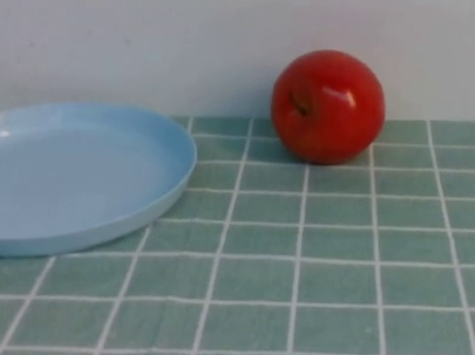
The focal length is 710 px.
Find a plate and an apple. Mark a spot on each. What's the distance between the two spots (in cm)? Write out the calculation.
Plate: at (68, 172), depth ≈ 46.1 cm
Apple: at (327, 107), depth ≈ 45.4 cm
Difference across the image ≈ 17.3 cm
Depth difference = 46.1 - 45.4 = 0.7 cm
Straight-line distance = √(difference across the image² + depth difference²) = √(17.3² + 0.7²) = 17.3 cm
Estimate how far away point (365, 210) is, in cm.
44.7
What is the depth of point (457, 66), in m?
0.530
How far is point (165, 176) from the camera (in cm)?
46.3
